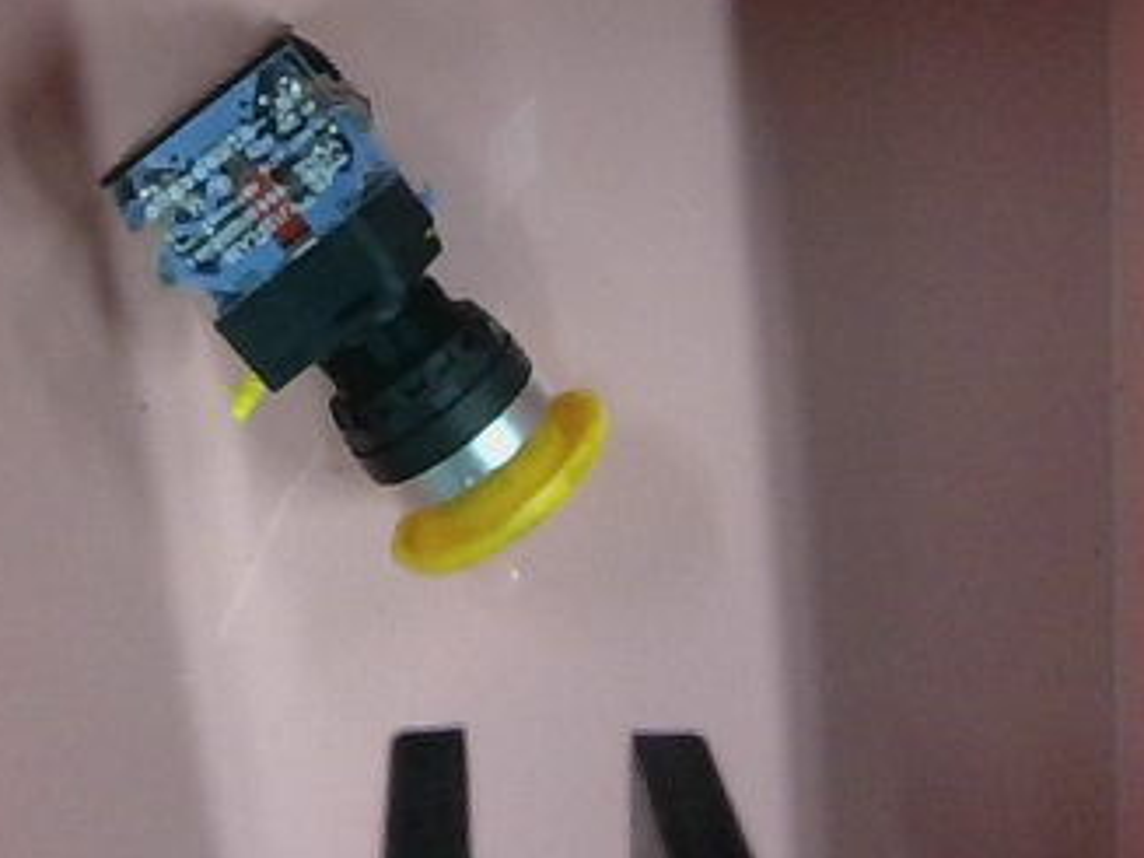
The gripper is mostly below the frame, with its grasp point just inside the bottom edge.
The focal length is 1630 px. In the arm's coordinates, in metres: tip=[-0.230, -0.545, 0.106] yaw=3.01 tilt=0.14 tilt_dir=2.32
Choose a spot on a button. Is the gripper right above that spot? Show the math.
Button: at (355, 327)
Where the gripper would land: (463, 563)
Error right in the image ≈ -0.014 m
Error up in the image ≈ 0.035 m
Image right, in the arm's axes = (cos(yaw), sin(yaw)) = (cos(3.01), sin(3.01)) = (-0.991, 0.131)
Image up, in the arm's axes = (-sin(yaw), cos(yaw)) = (-0.131, -0.991)
Move = error right · image right + error up · image up = -0.014 · (-0.991, 0.131) + 0.035 · (-0.131, -0.991) = (0.009, -0.037) m
Goal = tip + move = (-0.230, -0.545) + (0.009, -0.037) = (-0.221, -0.582) m
Length of the move = √(0.009² + (-0.037)²) = 0.038 m
Lined up (within 0.02 m)? 0.038 ≥ 0.02, so no
